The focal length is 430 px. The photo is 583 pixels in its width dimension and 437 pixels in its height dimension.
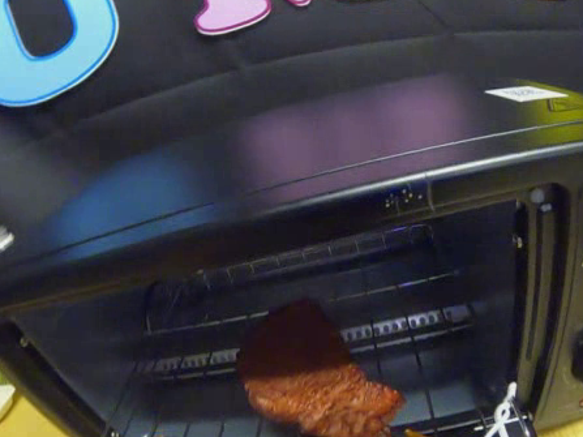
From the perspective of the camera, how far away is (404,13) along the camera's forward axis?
551mm

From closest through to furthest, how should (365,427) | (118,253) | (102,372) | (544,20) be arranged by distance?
(118,253), (365,427), (102,372), (544,20)

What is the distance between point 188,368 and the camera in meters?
0.265

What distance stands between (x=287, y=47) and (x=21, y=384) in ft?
1.859

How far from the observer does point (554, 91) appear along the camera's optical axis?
0.567 ft

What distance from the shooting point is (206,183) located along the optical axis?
6.66 inches

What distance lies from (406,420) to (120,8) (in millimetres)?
676

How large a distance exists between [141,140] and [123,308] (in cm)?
41.4

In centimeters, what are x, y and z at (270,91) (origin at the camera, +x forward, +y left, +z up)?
(59.3, 2.9, 21.1)

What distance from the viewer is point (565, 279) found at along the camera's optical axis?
12.8 centimetres

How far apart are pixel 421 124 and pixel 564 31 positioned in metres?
0.655

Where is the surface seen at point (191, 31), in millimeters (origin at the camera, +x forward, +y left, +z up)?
(561, 142, 319)

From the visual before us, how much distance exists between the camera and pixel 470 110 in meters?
0.171

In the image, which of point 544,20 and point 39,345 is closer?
point 39,345

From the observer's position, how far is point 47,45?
542mm

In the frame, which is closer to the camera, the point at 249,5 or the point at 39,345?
the point at 39,345

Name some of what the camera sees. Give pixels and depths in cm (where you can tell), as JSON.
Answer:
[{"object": "white twisted tie", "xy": [497, 431]}, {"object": "black toaster oven", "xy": [344, 163], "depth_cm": 14.1}]

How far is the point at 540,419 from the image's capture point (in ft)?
0.539
